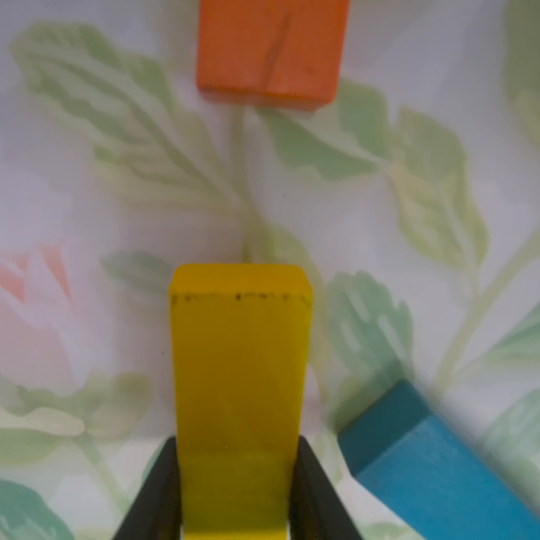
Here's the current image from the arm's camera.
1. Given the wrist camera frame, should the end effector be moved up or down to point directly at the long yellow block @ [239, 352]?
up
2. With depth held fixed, what translation aligns the gripper with the orange block @ [273, 31]?
right: 0.3 in, then up: 3.8 in
